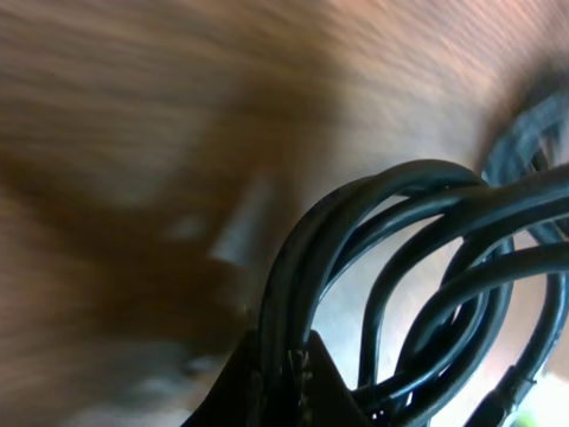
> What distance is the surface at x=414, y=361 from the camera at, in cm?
Roughly 11.0 cm.
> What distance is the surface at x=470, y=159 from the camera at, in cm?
Roughly 16.3 cm.
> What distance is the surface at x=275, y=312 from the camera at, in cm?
Roughly 8.5 cm.
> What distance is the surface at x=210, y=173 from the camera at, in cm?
Roughly 7.7 cm.
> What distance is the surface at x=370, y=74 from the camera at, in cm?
Roughly 10.0 cm.
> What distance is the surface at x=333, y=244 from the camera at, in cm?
Roughly 8.9 cm.
